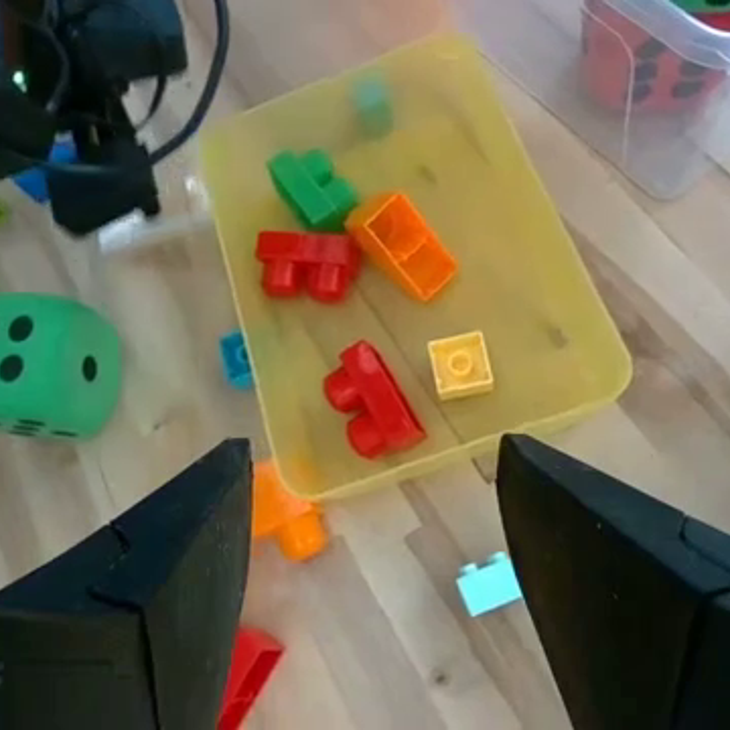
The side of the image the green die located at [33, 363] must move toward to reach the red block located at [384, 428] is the right.
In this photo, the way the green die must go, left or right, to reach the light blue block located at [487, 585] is right.
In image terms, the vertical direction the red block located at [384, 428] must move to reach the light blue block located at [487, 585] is down.
